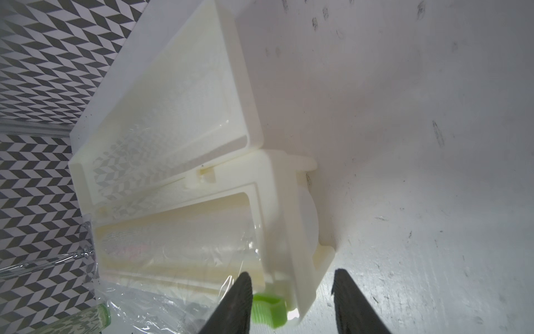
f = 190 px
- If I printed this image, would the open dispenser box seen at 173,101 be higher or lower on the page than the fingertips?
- The open dispenser box seen at 173,101 is higher in the image.
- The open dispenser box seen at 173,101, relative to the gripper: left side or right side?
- Should be left.
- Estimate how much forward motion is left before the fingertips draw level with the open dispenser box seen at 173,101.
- About 8.1 cm, forward only.
